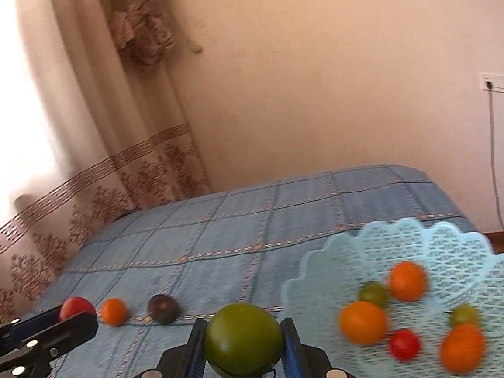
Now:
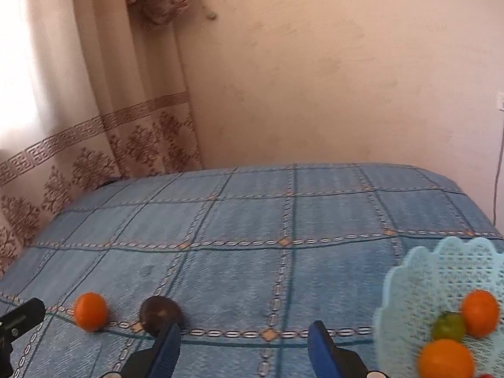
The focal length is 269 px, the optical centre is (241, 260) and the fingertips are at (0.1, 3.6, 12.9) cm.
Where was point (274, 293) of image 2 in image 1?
[243, 285]
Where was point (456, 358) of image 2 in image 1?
[369, 316]
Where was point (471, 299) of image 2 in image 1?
[396, 270]
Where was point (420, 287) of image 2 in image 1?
[345, 265]
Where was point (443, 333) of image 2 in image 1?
[364, 299]
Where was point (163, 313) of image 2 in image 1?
[164, 305]
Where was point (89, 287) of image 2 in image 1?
[113, 296]
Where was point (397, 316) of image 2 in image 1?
[318, 289]
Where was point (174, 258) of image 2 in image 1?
[176, 269]
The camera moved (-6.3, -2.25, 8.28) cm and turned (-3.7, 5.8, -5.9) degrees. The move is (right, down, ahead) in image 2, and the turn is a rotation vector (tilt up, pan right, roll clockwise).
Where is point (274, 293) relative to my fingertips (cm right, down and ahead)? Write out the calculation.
In image 1: (243, 285)
Lens distortion: small
Corrected for the turn = (243, 285) rotated by (3.7, -5.8, 5.9) degrees = (214, 266)
Shift in x = 214 - 274 = -60 px
Pixels from centre = 214 - 241 = -27 px
Depth = (focal length × move right - pixels from centre × move ahead) / shift = (269 × (-6.3) - (-27) × 8.28) / (-60) = (-1694.7 - (-223.56)) / (-60) = -1471.14 / (-60) = 24.5 cm
Right of the camera = (x - centre x) × depth / focal length = (274 - 241) × 24.5 / 269 = 3.0 cm
Down from the camera = (y - centre y) × depth / focal length = (293 - 260) × 24.5 / 269 = 3.0 cm
Offset = (right, down, depth) - fingertips = (3.0, 3.0, 24.5) - (0.1, 3.6, 12.9) = (2.9, -0.6, 11.6) cm
Would closing now pinch that exact spot? no
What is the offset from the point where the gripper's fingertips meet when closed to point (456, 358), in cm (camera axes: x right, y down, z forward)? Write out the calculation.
In image 1: (369, 316)
Lens distortion: too large to triangulate
Depth by eye ≈ 12.1 cm
Right of the camera ≈ 13.6 cm
Down from the camera ≈ 6.3 cm
Offset = (right, down, depth) - fingertips = (13.6, 6.3, 12.1) - (0.1, 3.6, 12.9) = (13.5, 2.7, -0.8) cm
Would closing now pinch that exact spot? no
